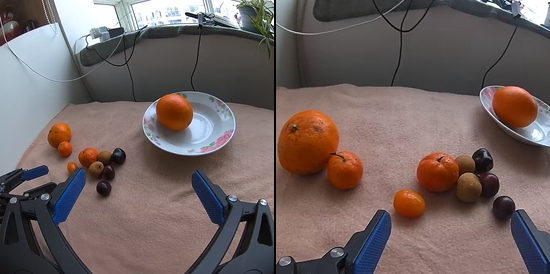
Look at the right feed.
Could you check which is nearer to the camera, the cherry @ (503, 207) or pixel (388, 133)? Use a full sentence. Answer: Of the cherry @ (503, 207) and pixel (388, 133), the shallower in depth is the cherry @ (503, 207).
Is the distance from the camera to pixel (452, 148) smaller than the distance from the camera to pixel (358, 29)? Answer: Yes.
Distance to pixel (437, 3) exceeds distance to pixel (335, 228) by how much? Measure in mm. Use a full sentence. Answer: Measured from the camera, pixel (437, 3) sits behind pixel (335, 228) by 214 millimeters.
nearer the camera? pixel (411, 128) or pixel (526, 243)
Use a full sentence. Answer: In this photo, of pixel (411, 128) and pixel (526, 243), the one closer to the camera is pixel (526, 243).
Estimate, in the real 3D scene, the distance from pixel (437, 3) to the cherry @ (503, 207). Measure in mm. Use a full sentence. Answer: From pixel (437, 3) to the cherry @ (503, 207) it is 420 millimeters.
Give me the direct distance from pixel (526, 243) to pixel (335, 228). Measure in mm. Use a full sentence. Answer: The actual distance between pixel (526, 243) and pixel (335, 228) is close to 148 millimeters.
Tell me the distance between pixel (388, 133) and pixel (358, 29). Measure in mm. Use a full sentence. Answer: A straight line from pixel (388, 133) to pixel (358, 29) would be 303 millimeters long.
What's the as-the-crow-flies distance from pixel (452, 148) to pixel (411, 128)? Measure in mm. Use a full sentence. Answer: Pixel (411, 128) lies at a distance from pixel (452, 148) of about 62 millimeters.
